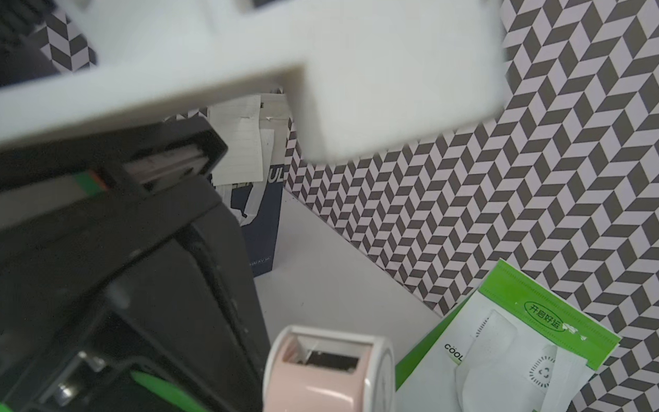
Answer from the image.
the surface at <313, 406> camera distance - 3 in
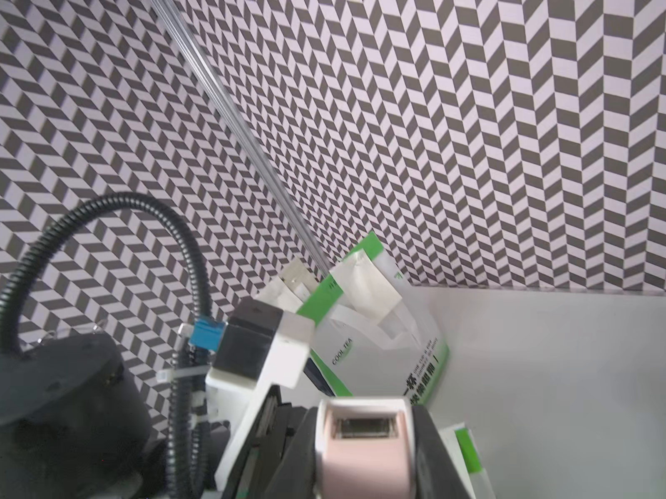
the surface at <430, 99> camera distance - 17 in
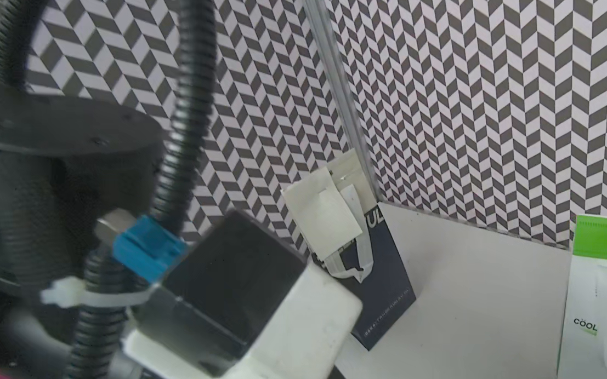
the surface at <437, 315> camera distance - 22 in
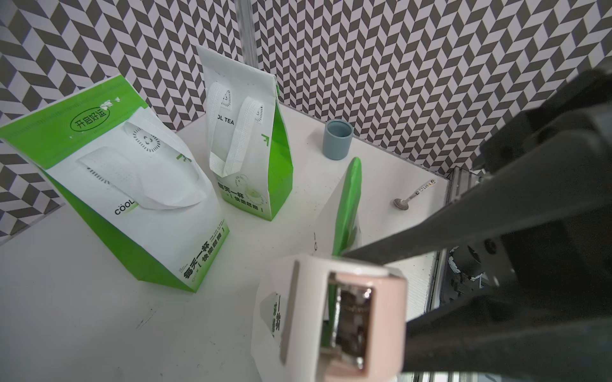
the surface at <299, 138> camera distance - 24 in
